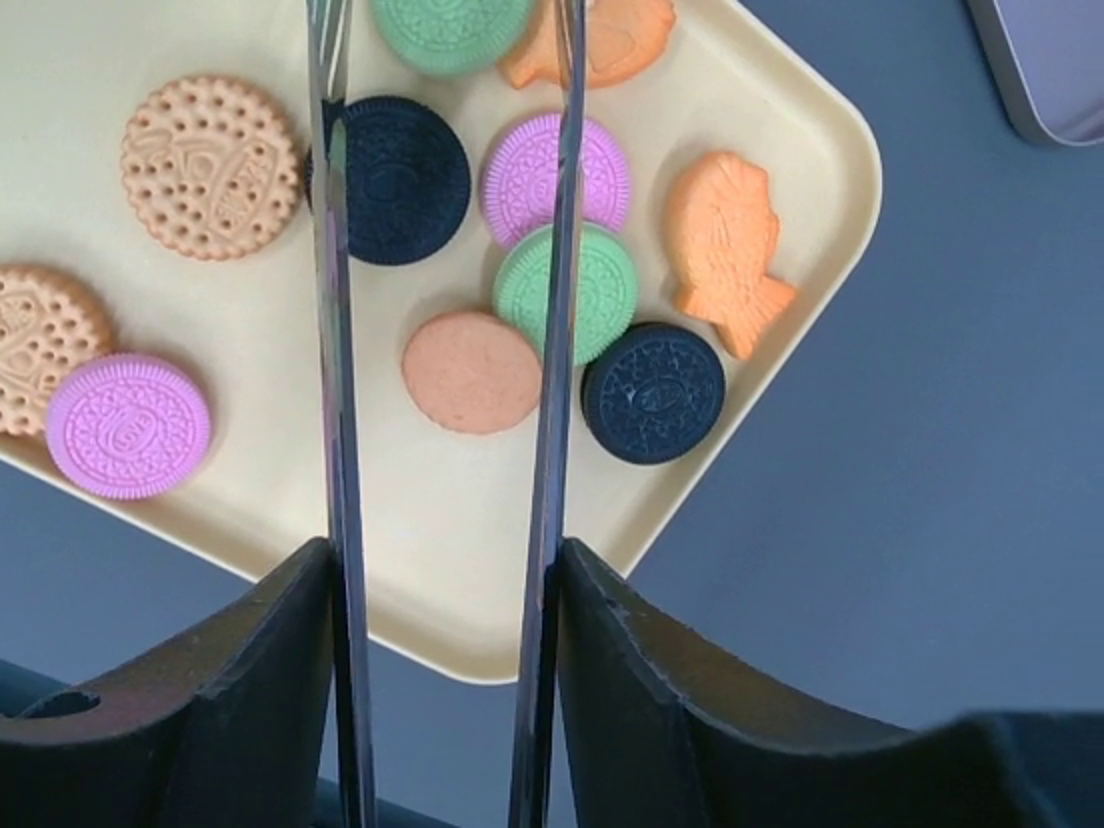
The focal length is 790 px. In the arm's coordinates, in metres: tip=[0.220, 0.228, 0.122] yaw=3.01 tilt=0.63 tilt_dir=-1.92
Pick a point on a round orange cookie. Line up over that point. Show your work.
Round orange cookie: at (209, 149)
Where the gripper would land: (396, 423)
Error right in the image ≈ -0.051 m
Error up in the image ≈ 0.080 m
Image right, in the arm's axes = (cos(yaw), sin(yaw)) = (cos(3.01), sin(3.01)) = (-0.991, 0.131)
Image up, in the arm's axes = (-sin(yaw), cos(yaw)) = (-0.131, -0.991)
Move = error right · image right + error up · image up = -0.051 · (-0.991, 0.131) + 0.080 · (-0.131, -0.991) = (0.040, -0.086) m
Target = tip + move = (0.220, 0.228) + (0.040, -0.086) = (0.260, 0.142) m
Distance to move = √(0.040² + (-0.086)²) = 0.095 m
Lined up to begin with (within 0.02 m)? 0.095 ≥ 0.02, so no
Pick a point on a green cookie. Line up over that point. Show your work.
Green cookie: at (609, 275)
Where the gripper would land: (396, 423)
Error right in the image ≈ 0.061 m
Error up in the image ≈ 0.048 m
Image right, in the arm's axes = (cos(yaw), sin(yaw)) = (cos(3.01), sin(3.01)) = (-0.991, 0.131)
Image up, in the arm's axes = (-sin(yaw), cos(yaw)) = (-0.131, -0.991)
Move = error right · image right + error up · image up = 0.061 · (-0.991, 0.131) + 0.048 · (-0.131, -0.991) = (-0.067, -0.040) m
Target = tip + move = (0.220, 0.228) + (-0.067, -0.040) = (0.153, 0.188) m
Distance to move = √((-0.067)² + (-0.040)²) = 0.078 m
Lined up to begin with (within 0.02 m)? 0.078 ≥ 0.02, so no
